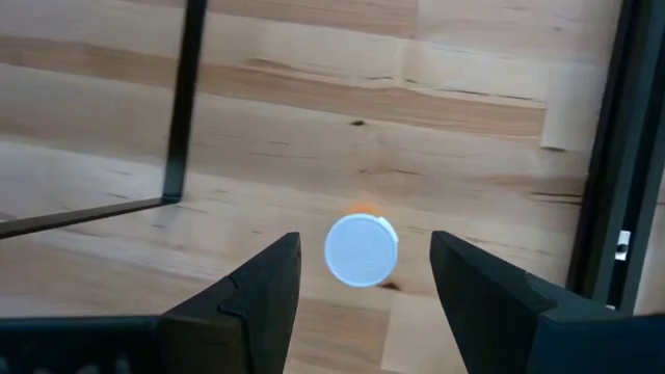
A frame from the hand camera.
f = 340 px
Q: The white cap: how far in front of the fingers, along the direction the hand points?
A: 0.6 inches
